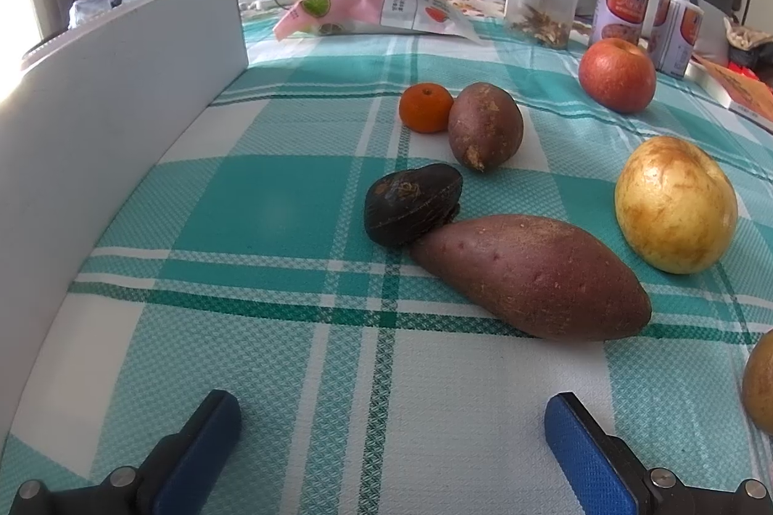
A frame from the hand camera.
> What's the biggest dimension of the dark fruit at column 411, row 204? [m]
About 0.043 m.
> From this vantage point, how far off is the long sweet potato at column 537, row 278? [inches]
About 4.2 in.
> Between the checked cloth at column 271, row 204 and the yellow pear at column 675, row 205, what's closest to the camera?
The yellow pear.
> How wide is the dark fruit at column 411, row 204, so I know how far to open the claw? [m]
About 0.027 m.
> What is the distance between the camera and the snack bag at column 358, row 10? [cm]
About 31.3 cm.
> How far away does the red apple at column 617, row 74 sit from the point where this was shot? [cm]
About 21.8 cm.
